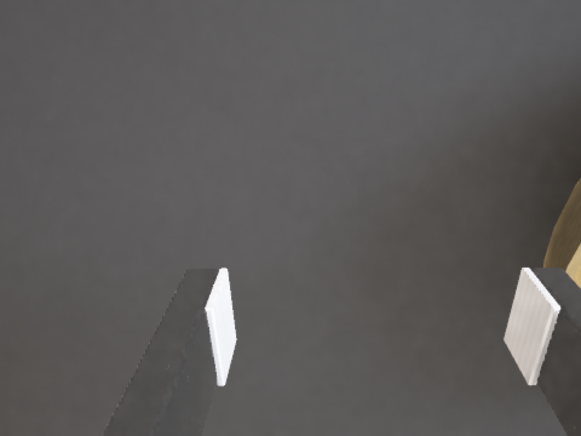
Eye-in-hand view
Input: Of the spot at (x=329, y=308) and the spot at (x=214, y=416), which sits deeper in the scene?
Options: the spot at (x=214, y=416) | the spot at (x=329, y=308)
Output: the spot at (x=214, y=416)
Input: How far does the spot at (x=298, y=227) lie from the point of view of this shot?
Options: 83 mm | 39 mm | 174 mm
Output: 174 mm
Input: From where this photo was taken, how far away is the spot at (x=95, y=153)?
Options: 18 mm | 79 mm | 38 mm | 165 mm
Output: 165 mm
Input: For this image, determine the depth of the spot at (x=350, y=176).
Options: 280 mm | 160 mm
Output: 160 mm
Input: the camera and the spot at (x=424, y=188) more than 200 mm apart?
Options: Yes | No
Output: No
Input: If you stretched a string from the spot at (x=214, y=416) straight to the spot at (x=298, y=227), how long would it be?
Options: 470 mm | 863 mm | 139 mm | 256 mm
Output: 139 mm
Input: Could you estimate how far the spot at (x=483, y=233) is from the camera?
Options: 105 mm | 268 mm | 167 mm | 428 mm
Output: 167 mm
